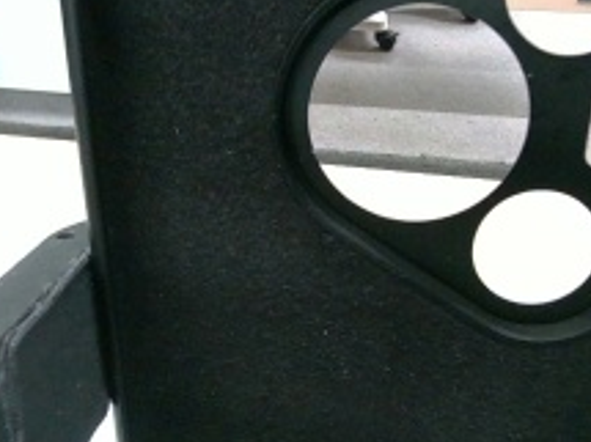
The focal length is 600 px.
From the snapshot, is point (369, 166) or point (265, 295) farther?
point (369, 166)

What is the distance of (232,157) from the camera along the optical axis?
74 millimetres

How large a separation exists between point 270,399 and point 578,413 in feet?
0.135

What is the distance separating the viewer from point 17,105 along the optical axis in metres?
1.591

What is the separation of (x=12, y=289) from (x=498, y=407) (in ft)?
0.211

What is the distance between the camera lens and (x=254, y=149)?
7.3 centimetres

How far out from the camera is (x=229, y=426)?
8.5 centimetres

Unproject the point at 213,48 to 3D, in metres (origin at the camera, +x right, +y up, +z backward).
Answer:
(-0.009, 0.020, -0.069)

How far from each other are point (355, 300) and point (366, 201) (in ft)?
0.700

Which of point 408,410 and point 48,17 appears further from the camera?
point 48,17

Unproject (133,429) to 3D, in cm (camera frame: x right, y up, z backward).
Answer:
(-2.3, -3.0, -8.6)

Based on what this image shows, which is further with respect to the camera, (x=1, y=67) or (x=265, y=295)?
(x=1, y=67)

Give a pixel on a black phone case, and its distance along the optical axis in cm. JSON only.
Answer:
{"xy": [262, 333], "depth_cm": 8.1}

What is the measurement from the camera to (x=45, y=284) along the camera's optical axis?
0.246ft

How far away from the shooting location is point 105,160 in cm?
7.5

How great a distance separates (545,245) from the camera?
0.854ft

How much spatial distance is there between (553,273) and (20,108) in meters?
1.611

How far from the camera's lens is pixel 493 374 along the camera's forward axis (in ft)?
0.256
